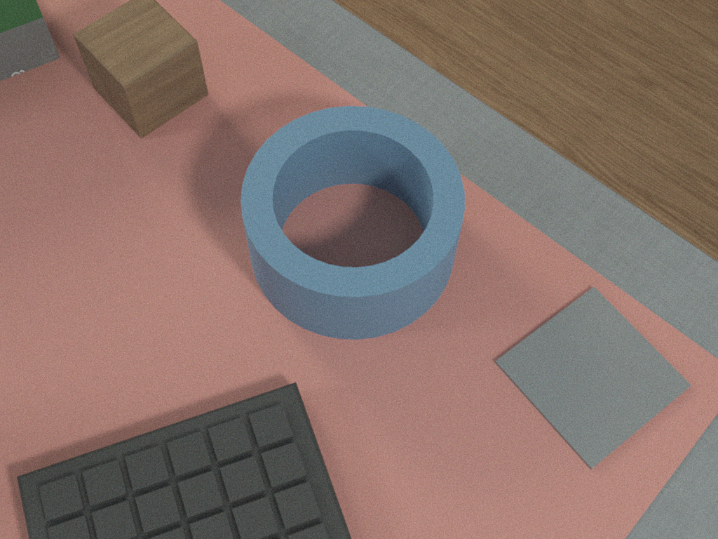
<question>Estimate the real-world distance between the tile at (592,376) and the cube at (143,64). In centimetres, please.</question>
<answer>Approx. 27.4 centimeters</answer>
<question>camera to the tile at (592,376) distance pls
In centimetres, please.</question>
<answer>Approx. 44.2 centimeters</answer>
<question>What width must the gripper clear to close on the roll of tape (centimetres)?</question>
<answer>Approx. 10.3 centimeters</answer>
